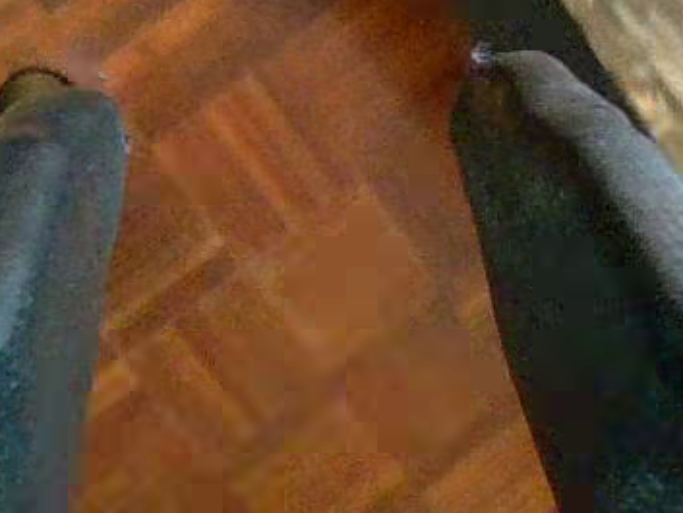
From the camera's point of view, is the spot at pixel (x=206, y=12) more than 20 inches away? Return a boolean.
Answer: True
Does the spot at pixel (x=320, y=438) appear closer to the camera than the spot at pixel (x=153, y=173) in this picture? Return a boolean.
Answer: False
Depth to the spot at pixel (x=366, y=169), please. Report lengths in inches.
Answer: Around 26.7 inches.
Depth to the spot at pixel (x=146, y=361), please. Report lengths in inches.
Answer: Around 26.9 inches.
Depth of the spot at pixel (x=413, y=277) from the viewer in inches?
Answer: Around 28.2 inches.
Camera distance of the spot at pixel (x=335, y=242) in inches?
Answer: Around 27.2 inches.
